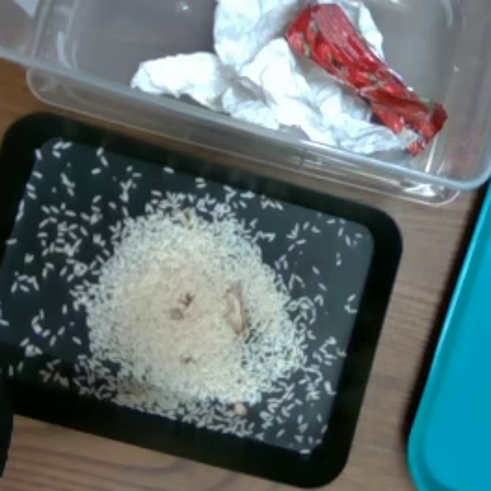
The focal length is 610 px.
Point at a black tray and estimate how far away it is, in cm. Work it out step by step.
Location: (252, 456)
Edges: (128, 441), (209, 163)
Span in pixels = sqrt((209 - 128)^2 + (441 - 163)^2) = 290 px
Physical span ≈ 19.9 cm
Depth = focal length * physical span / span in pixels = 610 * 19.9 / 290 = 41.9 cm
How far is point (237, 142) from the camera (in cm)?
42.8
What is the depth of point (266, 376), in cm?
42.3
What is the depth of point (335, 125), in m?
0.394
